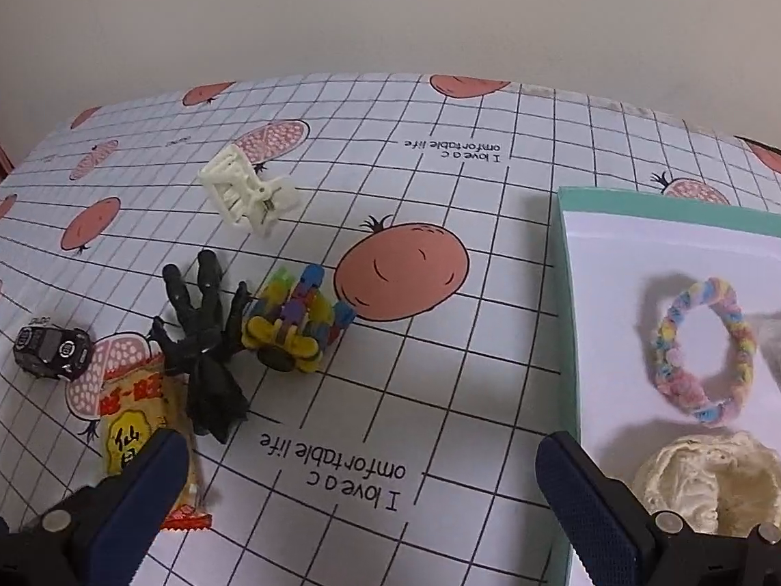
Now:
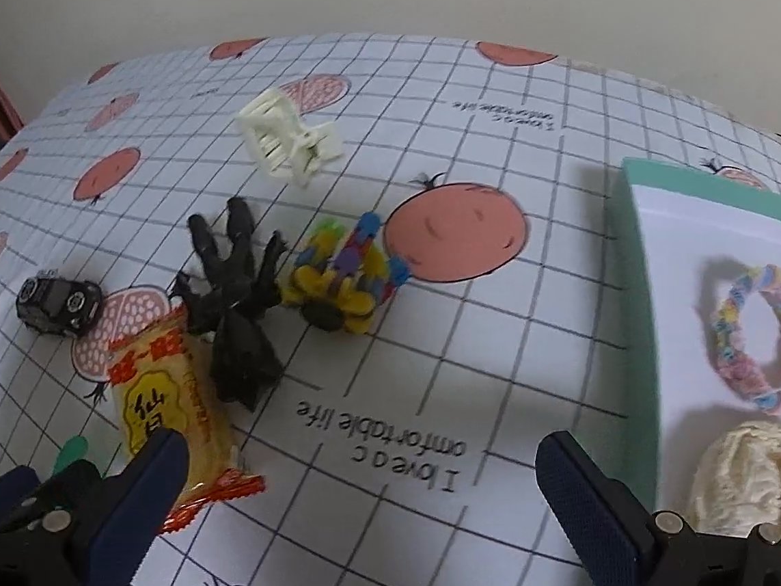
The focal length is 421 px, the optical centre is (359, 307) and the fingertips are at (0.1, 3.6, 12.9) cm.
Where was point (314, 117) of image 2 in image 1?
[275, 164]
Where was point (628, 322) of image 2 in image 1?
[561, 348]
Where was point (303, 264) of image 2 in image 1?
[255, 315]
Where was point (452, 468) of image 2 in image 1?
[394, 489]
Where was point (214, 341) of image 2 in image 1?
[189, 382]
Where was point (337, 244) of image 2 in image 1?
[287, 295]
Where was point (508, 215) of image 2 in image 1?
[450, 252]
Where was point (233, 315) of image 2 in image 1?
[206, 359]
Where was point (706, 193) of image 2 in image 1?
[648, 211]
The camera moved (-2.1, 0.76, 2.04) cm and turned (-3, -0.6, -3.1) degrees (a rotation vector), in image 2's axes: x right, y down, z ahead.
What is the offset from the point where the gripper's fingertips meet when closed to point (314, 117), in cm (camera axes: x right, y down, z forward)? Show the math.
Same point in image 1: (275, 164)
Lens distortion: small
Corrected for the turn = (275, 164) rotated by (3, 0.6, 3.1) degrees = (287, 135)
Parallax in x = 287 - 314 = -27 px
Pixels from centre = 287 - 359 = -72 px
Depth = (focal length * move right - pixels from centre * move ahead) / parallax = (421 * (-2.1) - (-72) * 2.04) / (-27) = (-884.1 - (-146.88)) / (-27) = -737.22 / (-27) = 27.3 cm
Right of the camera ≈ -3.1 cm
Down from the camera ≈ -13.4 cm
From the fingertips = (right, down, depth) - fingertips = (-3.1, -13.4, 27.3) - (0.1, 3.6, 12.9) = (-3.2, -17.0, 14.4) cm
Is that point where the fingertips would close? no
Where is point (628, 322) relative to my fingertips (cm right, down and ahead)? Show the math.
Same point in image 1: (561, 348)
Lens distortion: too large to triangulate
Estimated depth ≈ 14.7 cm
Right of the camera ≈ 11.1 cm
Down from the camera ≈ 0.6 cm
From the fingertips = (right, down, depth) - fingertips = (11.1, 0.6, 14.7) - (0.1, 3.6, 12.9) = (11.0, -3.0, 1.8) cm
Is that point where the fingertips would close? no
